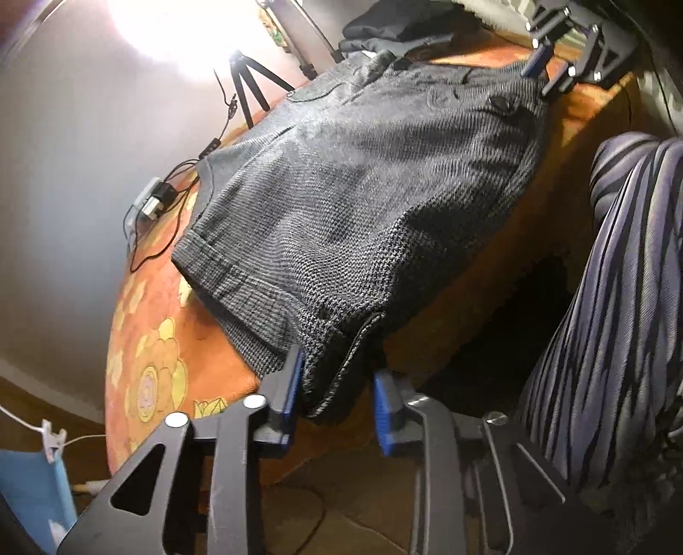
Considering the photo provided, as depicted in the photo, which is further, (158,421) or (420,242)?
(158,421)

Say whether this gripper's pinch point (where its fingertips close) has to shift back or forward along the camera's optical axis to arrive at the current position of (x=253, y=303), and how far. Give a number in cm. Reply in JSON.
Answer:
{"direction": "forward", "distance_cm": 2.1}

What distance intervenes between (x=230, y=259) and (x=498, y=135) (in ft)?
0.655

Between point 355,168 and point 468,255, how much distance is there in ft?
0.338

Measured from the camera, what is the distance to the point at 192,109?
0.461 metres

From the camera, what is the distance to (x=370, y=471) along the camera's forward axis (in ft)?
1.141

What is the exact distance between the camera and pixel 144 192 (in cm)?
48.3

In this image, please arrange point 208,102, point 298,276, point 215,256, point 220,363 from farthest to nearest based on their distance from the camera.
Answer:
point 208,102 → point 215,256 → point 220,363 → point 298,276

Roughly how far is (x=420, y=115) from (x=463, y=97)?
77 mm

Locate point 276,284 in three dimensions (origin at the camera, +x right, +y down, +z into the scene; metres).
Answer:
(-0.033, 0.000, 0.147)

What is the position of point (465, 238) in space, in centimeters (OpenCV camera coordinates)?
(6.1, -2.1, 11.1)

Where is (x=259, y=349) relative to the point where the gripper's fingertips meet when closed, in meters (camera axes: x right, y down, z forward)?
(-0.043, 0.004, 0.014)

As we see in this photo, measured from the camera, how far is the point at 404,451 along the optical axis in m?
0.062

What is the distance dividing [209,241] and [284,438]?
0.601ft

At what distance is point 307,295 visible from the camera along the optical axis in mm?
125

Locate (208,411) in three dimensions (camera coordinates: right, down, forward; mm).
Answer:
(-87, 88, 151)

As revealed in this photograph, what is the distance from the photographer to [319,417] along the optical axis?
9.5cm

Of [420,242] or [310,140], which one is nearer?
[420,242]

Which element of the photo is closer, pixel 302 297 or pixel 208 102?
pixel 302 297

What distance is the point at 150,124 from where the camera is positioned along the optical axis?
1.413ft

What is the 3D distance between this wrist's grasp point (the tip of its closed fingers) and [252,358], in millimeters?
52

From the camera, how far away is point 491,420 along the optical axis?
0.060m

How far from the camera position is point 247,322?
14.8 cm

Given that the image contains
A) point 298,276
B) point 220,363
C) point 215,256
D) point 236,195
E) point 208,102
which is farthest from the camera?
point 208,102

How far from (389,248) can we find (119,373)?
1.323ft

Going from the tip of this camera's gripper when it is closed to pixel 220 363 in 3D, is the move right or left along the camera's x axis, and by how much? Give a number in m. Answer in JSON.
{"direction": "left", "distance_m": 0.080}

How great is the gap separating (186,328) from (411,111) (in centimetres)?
27.6
